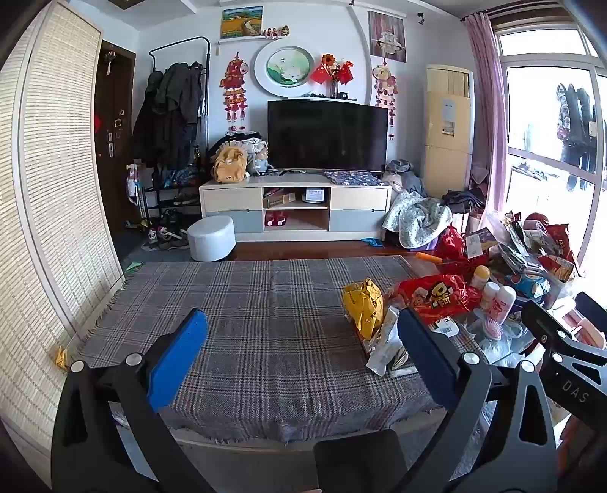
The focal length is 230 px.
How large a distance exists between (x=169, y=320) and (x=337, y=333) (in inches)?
15.97

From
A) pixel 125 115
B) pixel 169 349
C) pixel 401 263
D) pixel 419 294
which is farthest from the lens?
pixel 125 115

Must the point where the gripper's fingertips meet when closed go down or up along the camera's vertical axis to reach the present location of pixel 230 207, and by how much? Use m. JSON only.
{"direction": "up", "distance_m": 0.310}

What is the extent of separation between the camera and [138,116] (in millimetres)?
1484

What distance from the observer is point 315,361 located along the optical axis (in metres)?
0.41

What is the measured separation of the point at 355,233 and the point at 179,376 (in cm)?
182.1

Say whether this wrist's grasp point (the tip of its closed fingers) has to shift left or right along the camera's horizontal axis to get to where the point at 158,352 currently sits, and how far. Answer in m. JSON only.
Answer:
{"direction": "left", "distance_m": 0.056}

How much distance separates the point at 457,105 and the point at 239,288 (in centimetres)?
212.8

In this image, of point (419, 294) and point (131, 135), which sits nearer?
point (419, 294)

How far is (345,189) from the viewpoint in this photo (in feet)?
5.47

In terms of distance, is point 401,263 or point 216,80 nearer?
point 401,263

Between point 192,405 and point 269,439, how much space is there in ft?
0.54

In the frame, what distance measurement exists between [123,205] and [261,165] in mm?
1555

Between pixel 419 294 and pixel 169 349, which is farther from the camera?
pixel 419 294

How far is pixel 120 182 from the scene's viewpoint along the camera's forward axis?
1.79 m

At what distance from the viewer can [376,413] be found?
1.073 ft

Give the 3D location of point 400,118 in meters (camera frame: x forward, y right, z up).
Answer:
(1.909, 0.951, 1.242)

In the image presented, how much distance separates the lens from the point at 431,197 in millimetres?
1813

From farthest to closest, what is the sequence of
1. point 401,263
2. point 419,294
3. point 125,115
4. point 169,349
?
point 125,115
point 401,263
point 419,294
point 169,349

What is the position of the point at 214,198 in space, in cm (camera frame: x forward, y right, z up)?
(162.8, -66.3, 33.9)

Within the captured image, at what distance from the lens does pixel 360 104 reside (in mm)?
1745

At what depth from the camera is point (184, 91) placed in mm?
1332

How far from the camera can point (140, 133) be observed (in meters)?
1.53

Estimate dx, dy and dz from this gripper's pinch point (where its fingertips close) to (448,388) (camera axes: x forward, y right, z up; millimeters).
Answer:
(-73, 50, -15)

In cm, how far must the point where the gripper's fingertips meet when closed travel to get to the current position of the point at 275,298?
47.9

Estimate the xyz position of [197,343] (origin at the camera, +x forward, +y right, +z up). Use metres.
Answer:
(0.098, -0.051, -0.048)

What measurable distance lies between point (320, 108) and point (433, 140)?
3.394ft
